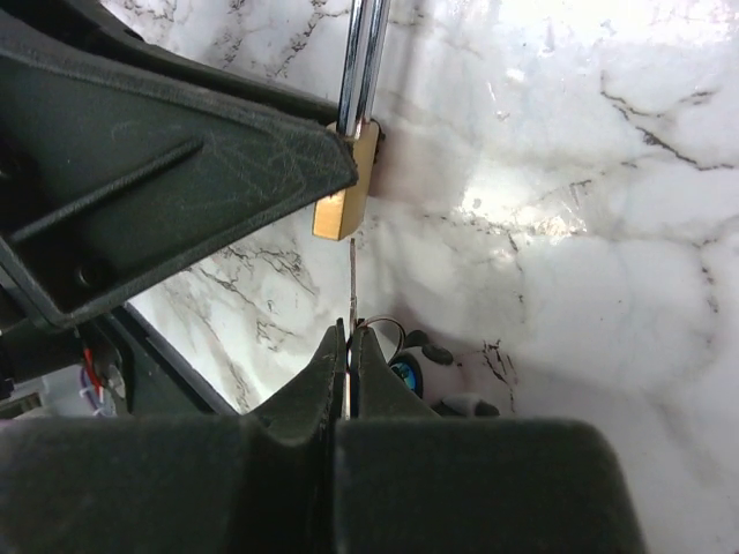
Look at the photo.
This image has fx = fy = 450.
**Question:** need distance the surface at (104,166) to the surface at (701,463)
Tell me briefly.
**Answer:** Just about 155 mm.

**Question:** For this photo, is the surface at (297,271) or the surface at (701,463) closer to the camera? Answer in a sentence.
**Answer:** The closer one is the surface at (701,463).

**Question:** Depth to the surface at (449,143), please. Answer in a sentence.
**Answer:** I'd say 122 mm.

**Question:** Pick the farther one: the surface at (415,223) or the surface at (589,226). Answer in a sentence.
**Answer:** The surface at (415,223) is further.

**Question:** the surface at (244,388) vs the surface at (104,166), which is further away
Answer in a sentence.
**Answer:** The surface at (244,388) is the more distant one.

